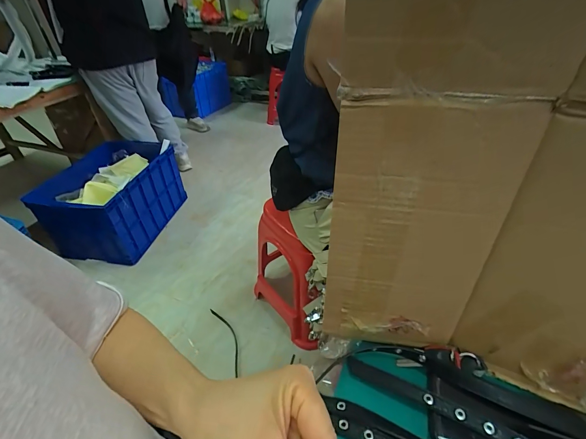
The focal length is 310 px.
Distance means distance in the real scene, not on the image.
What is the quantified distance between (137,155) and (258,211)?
2.241 ft

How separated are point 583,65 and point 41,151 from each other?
2.48m

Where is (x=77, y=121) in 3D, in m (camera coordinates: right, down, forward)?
(-1.156, -0.527, 1.665)

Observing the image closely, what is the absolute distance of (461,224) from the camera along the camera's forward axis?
30.2 cm

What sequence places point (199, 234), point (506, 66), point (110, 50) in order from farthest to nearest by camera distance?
point (199, 234), point (110, 50), point (506, 66)

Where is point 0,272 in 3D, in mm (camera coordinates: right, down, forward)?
(-181, 33, 192)

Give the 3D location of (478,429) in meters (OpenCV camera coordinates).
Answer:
(0.197, 0.224, 0.330)

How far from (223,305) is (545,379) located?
1154mm

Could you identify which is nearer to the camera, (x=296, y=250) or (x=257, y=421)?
(x=257, y=421)

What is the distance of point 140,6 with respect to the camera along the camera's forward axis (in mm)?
1311

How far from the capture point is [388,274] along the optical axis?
0.36 metres

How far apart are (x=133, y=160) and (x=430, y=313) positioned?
1623 millimetres

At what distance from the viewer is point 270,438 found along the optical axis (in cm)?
18.6

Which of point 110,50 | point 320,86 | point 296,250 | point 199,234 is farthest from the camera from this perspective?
point 199,234

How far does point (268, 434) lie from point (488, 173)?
0.27m

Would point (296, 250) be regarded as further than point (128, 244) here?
No

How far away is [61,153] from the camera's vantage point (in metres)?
1.91

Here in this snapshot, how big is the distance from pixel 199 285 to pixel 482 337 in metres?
1.21

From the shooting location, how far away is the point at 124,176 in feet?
4.85

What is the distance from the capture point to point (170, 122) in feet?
5.79

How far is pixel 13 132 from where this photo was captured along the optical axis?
73.92 inches

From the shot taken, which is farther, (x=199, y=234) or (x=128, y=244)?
(x=199, y=234)

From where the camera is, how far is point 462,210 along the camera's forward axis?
0.29 meters
